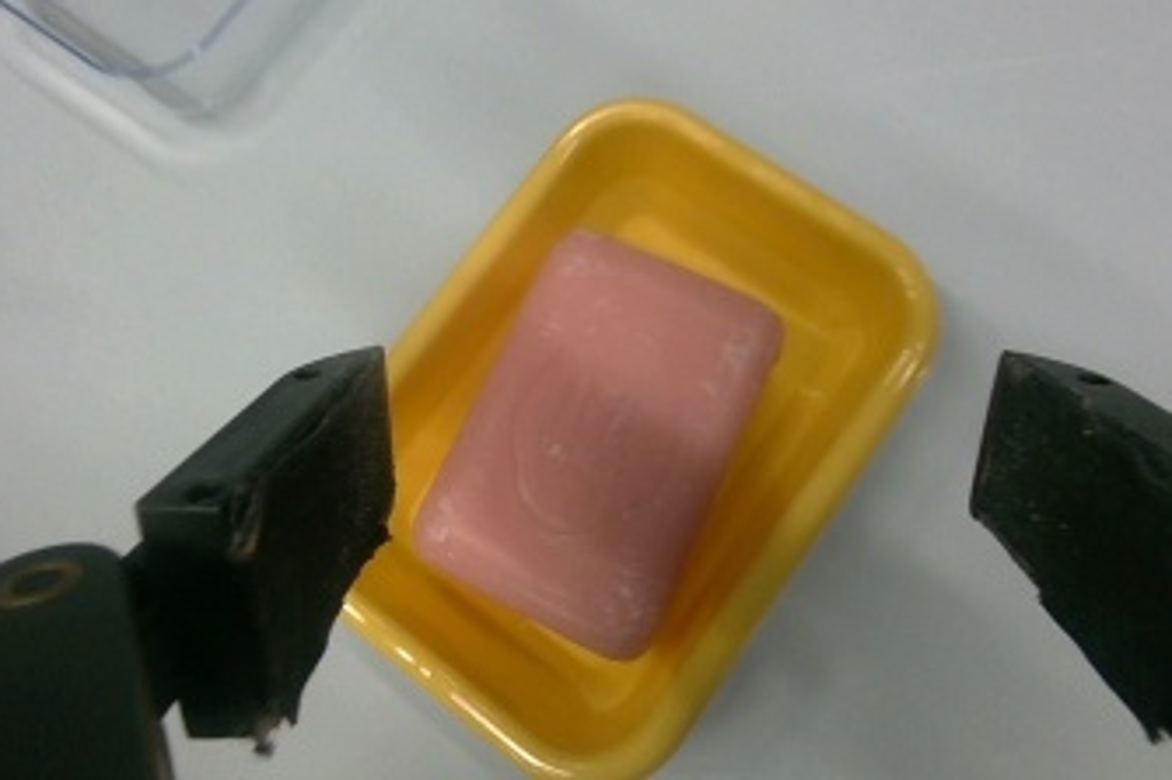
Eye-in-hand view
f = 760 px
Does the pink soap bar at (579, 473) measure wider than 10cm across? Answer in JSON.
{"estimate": false}
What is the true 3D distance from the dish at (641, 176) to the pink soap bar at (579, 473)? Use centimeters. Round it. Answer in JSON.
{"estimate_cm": 8}
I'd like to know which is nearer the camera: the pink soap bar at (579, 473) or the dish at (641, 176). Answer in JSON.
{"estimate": "pink soap bar"}
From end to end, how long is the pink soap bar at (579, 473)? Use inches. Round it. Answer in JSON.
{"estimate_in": 3}
